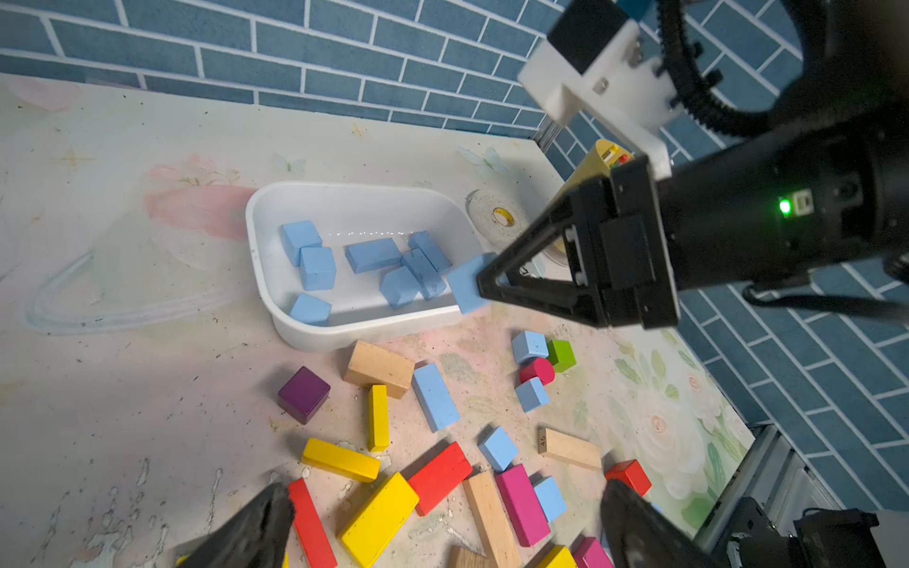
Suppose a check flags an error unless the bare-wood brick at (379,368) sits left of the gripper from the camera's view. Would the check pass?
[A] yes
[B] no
A
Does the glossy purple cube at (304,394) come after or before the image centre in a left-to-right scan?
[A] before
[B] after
A
